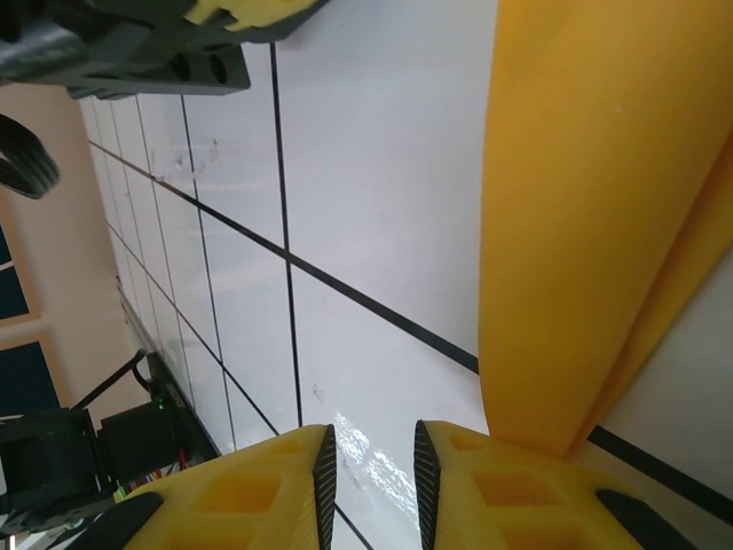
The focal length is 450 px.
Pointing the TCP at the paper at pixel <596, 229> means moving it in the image up.
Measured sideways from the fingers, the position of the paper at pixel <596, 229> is 3.1 cm right.
